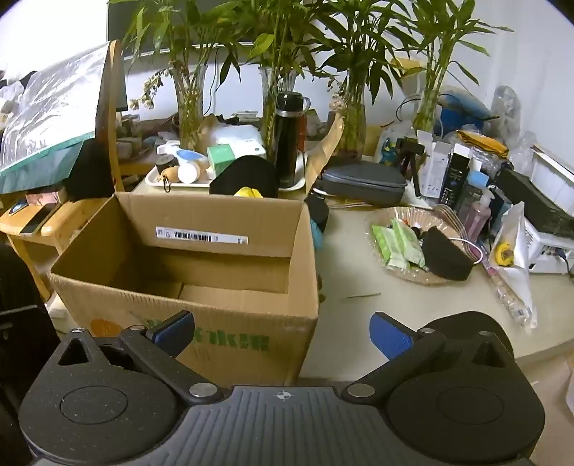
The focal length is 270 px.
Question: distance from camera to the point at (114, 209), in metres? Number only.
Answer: 0.307

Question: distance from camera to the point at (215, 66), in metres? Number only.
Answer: 1.046

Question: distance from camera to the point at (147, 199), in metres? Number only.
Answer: 0.322

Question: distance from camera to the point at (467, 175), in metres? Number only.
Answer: 0.576

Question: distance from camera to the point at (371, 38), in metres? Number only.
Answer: 0.561

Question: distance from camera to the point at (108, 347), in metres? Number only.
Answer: 0.073

